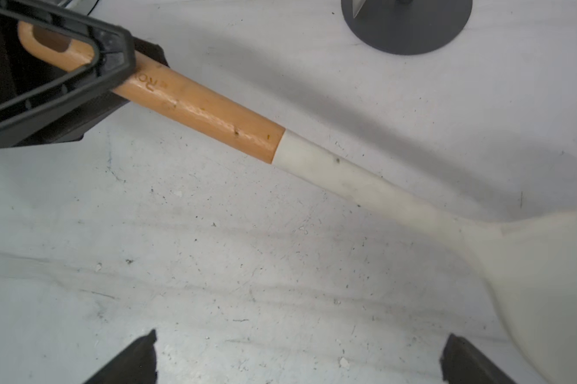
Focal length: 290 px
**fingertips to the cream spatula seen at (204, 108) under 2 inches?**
nope

